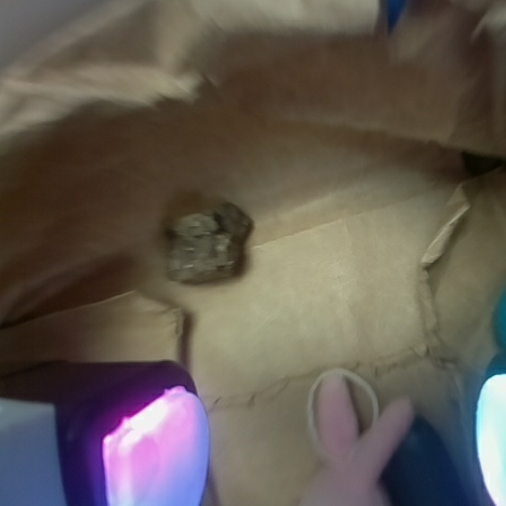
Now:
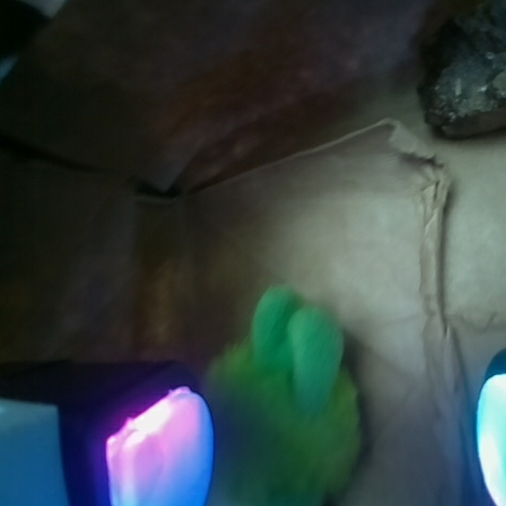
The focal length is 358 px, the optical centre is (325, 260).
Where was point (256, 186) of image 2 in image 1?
[64, 318]
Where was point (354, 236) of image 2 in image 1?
[131, 353]
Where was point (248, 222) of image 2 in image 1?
[58, 345]
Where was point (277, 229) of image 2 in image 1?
[79, 350]
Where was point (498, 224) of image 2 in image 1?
[219, 340]
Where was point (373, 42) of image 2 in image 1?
[134, 226]
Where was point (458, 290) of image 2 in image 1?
[197, 385]
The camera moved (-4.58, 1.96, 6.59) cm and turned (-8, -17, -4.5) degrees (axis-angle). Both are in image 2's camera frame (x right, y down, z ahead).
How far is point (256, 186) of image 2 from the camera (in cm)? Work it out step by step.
Match in image 1: (64, 318)
Lens distortion: too large to triangulate
Depth by eye ≈ 11.9 cm
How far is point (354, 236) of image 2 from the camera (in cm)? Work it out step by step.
Match in image 1: (131, 353)
Lens distortion: too large to triangulate
Depth by eye ≈ 10.6 cm
